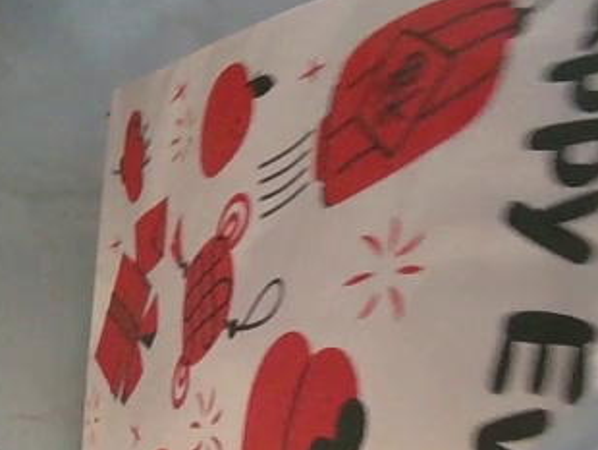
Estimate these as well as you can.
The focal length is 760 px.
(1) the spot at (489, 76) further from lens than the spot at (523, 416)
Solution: yes
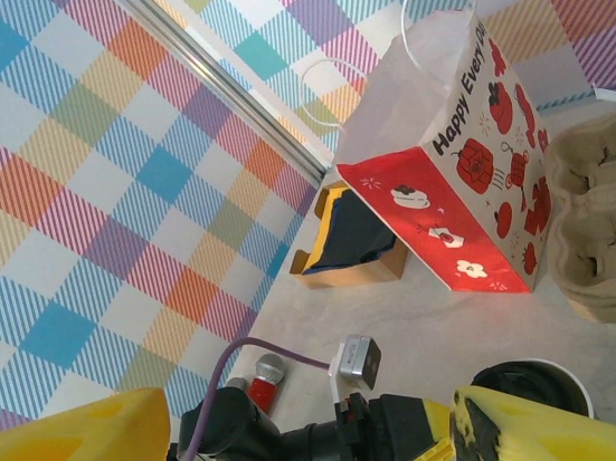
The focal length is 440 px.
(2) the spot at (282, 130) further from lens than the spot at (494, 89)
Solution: yes
